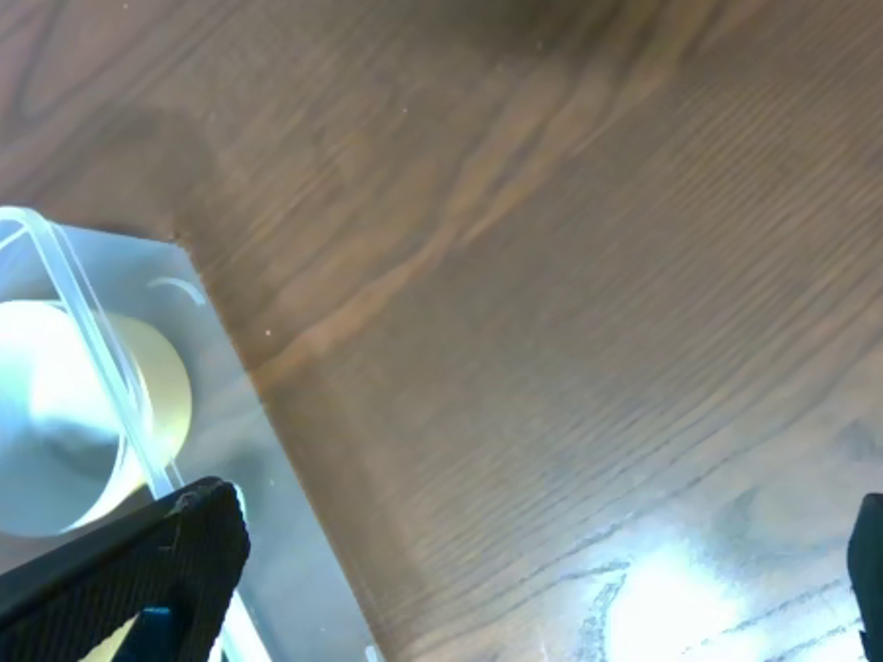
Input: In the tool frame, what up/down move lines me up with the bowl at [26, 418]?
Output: The up/down offset of the bowl at [26, 418] from the tool axis, in the gripper frame, is 13.7 cm down.
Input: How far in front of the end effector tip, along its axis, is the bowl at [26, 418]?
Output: That'd be 22.8 cm.
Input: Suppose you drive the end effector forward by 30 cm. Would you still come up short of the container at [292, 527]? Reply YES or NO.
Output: NO
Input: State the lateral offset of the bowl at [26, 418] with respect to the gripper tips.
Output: 29.6 cm left or so.
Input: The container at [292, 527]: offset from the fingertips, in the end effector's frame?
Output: Move 14.2 cm left, 19.3 cm down and 20.3 cm forward.
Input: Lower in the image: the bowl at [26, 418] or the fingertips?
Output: The fingertips are lower in the image.
